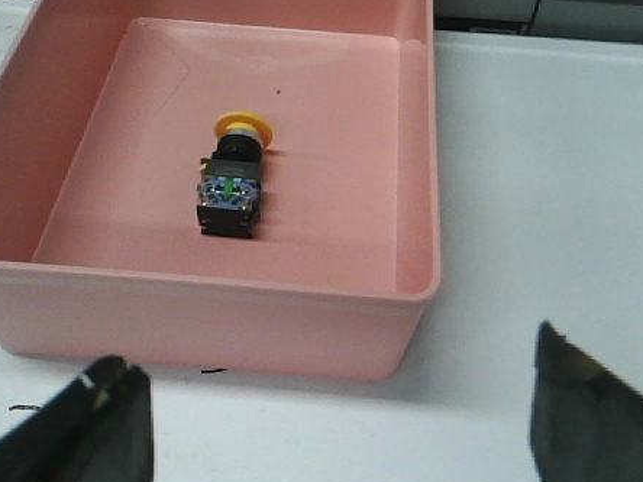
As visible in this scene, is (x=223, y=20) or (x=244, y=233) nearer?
(x=244, y=233)

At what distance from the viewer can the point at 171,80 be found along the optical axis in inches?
20.71

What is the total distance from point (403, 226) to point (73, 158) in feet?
0.74

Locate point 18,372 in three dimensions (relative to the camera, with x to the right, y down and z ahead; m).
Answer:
(-0.163, 0.071, 0.390)

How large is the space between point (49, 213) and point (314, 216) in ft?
0.54

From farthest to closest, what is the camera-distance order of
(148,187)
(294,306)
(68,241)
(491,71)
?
1. (491,71)
2. (148,187)
3. (68,241)
4. (294,306)

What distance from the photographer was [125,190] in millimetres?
463

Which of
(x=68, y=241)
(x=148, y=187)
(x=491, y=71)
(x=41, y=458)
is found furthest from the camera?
(x=491, y=71)

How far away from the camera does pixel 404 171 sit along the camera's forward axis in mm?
447

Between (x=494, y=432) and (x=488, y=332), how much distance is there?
5.9cm

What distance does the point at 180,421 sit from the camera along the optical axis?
37.7cm

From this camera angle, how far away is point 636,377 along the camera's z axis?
0.40m

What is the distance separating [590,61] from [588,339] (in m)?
0.25

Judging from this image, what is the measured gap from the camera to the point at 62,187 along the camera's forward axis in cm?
46.1

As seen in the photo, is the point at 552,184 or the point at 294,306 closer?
the point at 294,306

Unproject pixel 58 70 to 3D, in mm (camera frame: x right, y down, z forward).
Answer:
(-165, -108, 447)

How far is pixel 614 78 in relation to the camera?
54.9 cm

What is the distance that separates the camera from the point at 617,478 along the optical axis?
87mm

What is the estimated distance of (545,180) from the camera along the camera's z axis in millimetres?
486

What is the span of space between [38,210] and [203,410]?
0.527 ft

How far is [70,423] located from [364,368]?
291 mm

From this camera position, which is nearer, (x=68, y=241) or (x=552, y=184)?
(x=68, y=241)

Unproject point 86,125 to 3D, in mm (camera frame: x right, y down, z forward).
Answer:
(-163, -80, 493)
